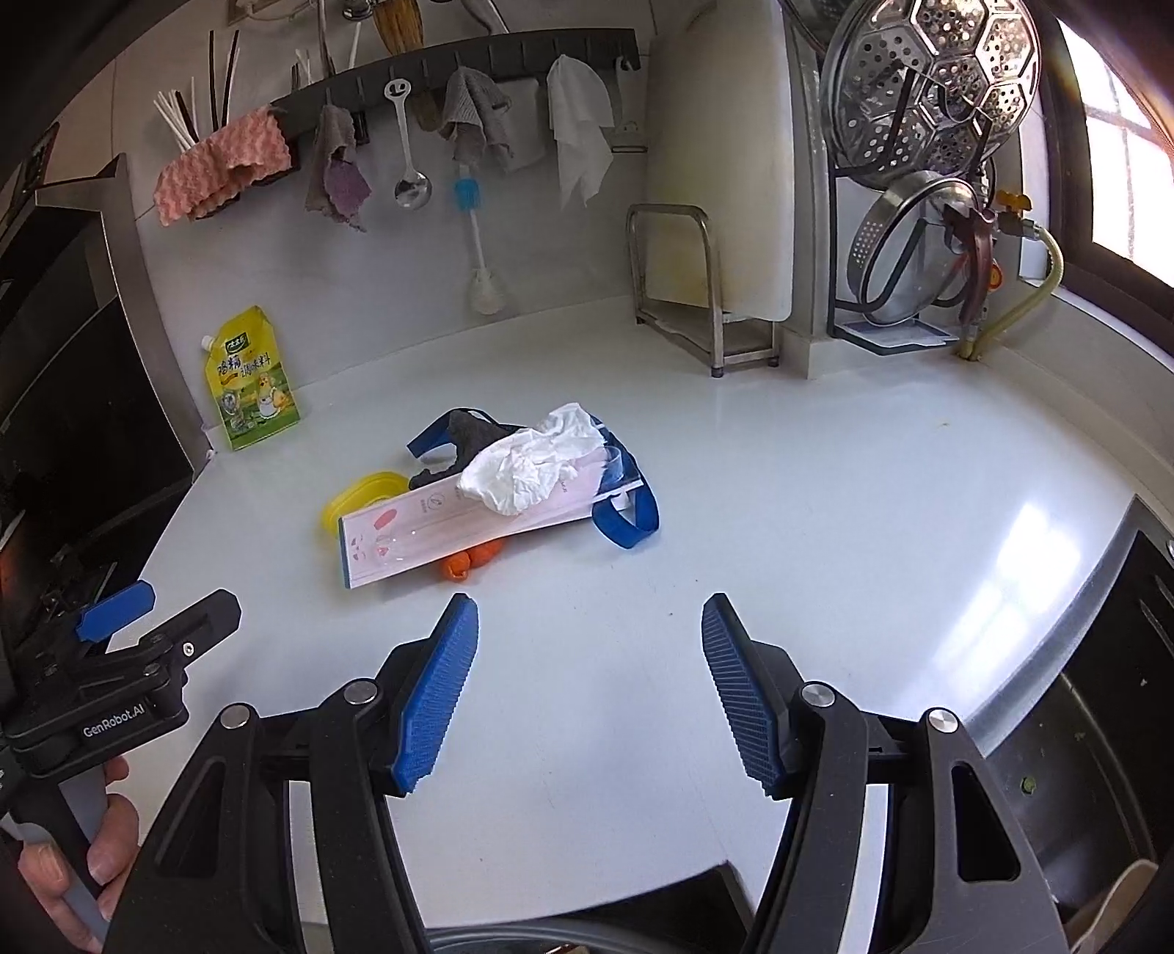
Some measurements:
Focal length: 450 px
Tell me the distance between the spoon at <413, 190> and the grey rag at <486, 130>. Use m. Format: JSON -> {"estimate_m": 0.112}
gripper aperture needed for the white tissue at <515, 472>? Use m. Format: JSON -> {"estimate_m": 0.040}
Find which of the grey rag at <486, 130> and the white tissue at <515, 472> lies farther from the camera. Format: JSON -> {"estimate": "grey rag"}
